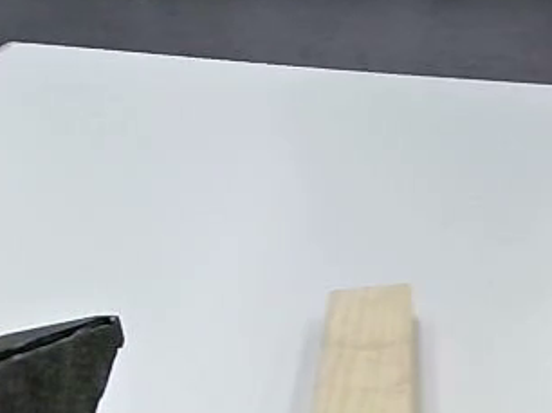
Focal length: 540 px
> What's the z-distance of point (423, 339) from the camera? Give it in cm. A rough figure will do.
25 cm.
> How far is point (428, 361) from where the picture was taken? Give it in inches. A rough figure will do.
9 in.
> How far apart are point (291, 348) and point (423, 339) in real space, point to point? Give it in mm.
63 mm.
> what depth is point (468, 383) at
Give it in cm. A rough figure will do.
22 cm.
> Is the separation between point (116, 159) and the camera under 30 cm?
No.
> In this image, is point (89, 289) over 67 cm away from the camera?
No.
